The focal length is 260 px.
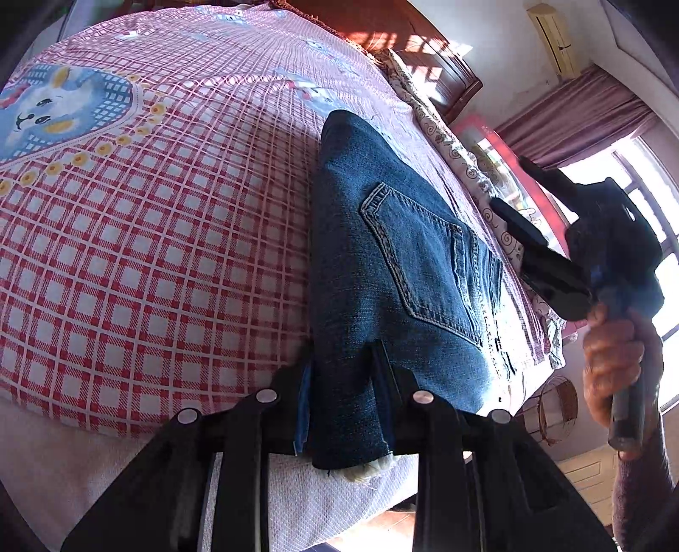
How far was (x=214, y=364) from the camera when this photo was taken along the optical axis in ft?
0.295

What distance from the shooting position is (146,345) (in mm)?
73

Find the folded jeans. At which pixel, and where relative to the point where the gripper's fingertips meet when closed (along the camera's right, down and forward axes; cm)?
[395,272], offset (3.0, -4.2, 0.5)

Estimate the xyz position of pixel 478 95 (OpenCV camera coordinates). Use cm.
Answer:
(125.7, -171.6, 164.0)

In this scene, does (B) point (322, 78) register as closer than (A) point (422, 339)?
No

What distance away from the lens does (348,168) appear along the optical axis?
15.9 cm

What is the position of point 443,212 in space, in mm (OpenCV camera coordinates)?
(97, -67, 222)

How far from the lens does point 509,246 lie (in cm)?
71.6

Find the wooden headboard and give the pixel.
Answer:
(429, 55)

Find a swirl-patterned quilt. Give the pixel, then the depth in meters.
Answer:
(475, 170), 0.818 meters

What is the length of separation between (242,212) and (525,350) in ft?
1.919

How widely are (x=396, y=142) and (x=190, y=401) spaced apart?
0.510 m

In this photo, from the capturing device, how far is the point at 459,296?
17.9 centimetres

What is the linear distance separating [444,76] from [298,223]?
2.242 m

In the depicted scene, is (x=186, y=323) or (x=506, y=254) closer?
(x=186, y=323)

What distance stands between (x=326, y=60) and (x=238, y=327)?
0.818 metres

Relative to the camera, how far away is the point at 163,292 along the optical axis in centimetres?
8.5

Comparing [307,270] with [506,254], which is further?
[506,254]

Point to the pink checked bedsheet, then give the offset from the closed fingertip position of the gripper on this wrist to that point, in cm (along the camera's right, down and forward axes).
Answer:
(149, 255), offset (-7.6, -4.7, -4.7)

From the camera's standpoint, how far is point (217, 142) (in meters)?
0.132

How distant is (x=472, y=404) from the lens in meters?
0.151
